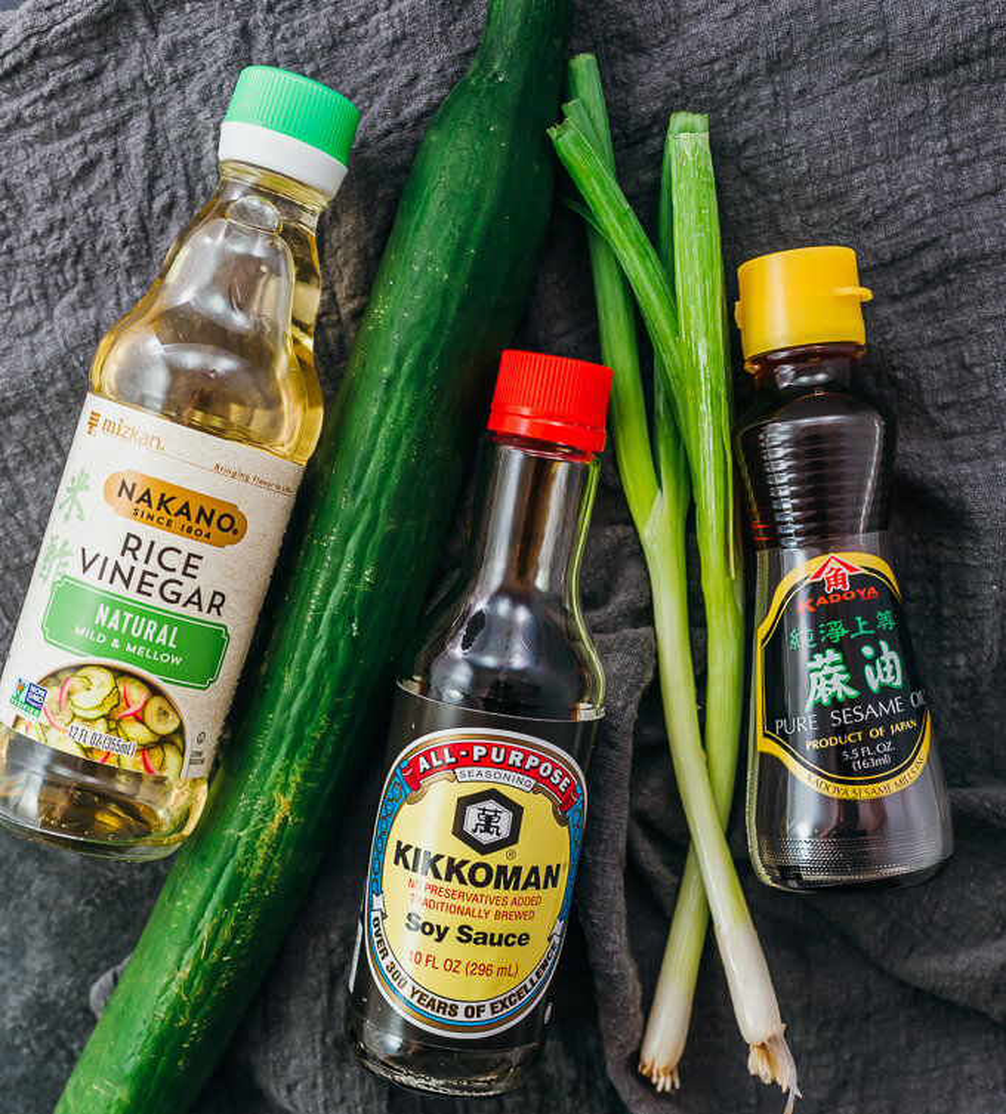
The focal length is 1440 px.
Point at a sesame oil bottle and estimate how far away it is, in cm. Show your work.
Pixel: (829, 598)
Edge pixels: (793, 252), (855, 886)
Size in the image = sqrt((855 - 793)^2 + (886 - 252)^2) = 637 px
Physical size: about 17.2 cm
Distance = focal length * physical size / size in the image = 1440 * 17.2 / 637 = 38.9 cm
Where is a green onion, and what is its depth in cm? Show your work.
Pixel: (662, 536)
Edge pixels: (588, 55), (787, 1105)
Size in the image = sqrt((787 - 588)^2 + (1105 - 55)^2) = 1069 px
Physical size: about 30.0 cm
Distance = focal length * physical size / size in the image = 1440 * 30.0 / 1069 = 40.4 cm
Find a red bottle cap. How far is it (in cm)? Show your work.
Pixel: (552, 400)
Edge pixels: (496, 386), (607, 412)
Size in the image = sqrt((607 - 496)^2 + (412 - 386)^2) = 114 px
Physical size: about 2.9 cm
Distance = focal length * physical size / size in the image = 1440 * 2.9 / 114 = 36.6 cm
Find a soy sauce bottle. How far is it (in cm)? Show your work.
Pixel: (488, 761)
Edge pixels: (435, 1086), (559, 358)
Size in the image = sqrt((559 - 435)^2 + (1086 - 358)^2) = 738 px
Physical size: about 19.2 cm
Distance = focal length * physical size / size in the image = 1440 * 19.2 / 738 = 37.5 cm
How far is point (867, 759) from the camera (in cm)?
38.6
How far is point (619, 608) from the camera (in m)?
0.42
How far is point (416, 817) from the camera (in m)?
0.37
